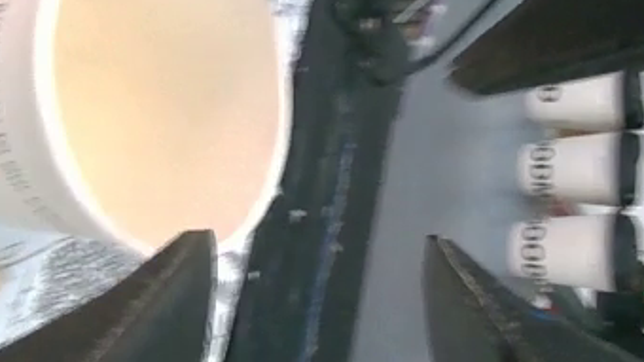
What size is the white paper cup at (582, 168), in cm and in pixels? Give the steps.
Actual size ≈ 12.7 cm
Edge pixels: (518, 168), (639, 168)
Size in pixels = 639 - 518 = 121 px
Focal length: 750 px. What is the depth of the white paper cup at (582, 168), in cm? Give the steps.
Distance from the camera = focal length * actual size / size in pixels = 750 * 12.7 / 121 = 78.7 cm
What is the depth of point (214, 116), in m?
0.227
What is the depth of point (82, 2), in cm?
21.3
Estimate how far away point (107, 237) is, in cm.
16.2
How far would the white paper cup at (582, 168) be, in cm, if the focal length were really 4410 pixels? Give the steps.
Distance from the camera = focal length * actual size / size in pixels = 4410 * 12.7 / 121 = 462.9 cm
